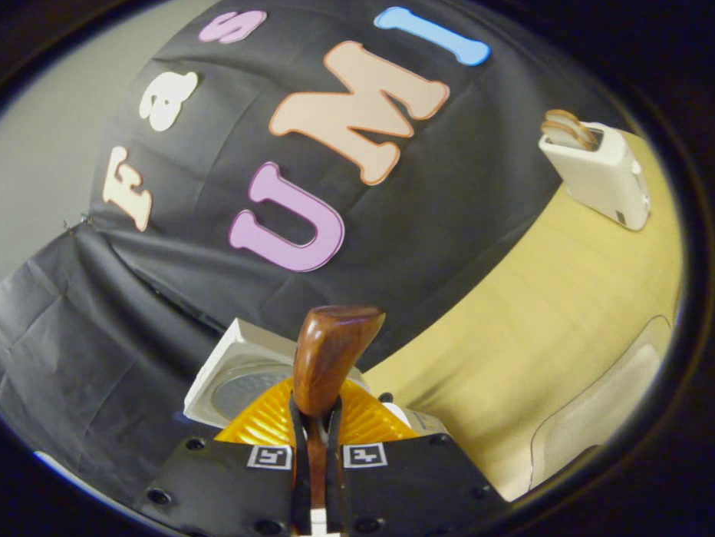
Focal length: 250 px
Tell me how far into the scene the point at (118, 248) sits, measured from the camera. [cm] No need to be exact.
62 cm

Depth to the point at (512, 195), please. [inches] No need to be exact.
21 in

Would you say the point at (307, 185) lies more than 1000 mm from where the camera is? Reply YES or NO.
NO

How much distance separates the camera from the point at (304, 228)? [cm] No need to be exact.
60 cm

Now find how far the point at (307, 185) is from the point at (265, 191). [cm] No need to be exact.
11 cm

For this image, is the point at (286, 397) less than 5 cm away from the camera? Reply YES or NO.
NO

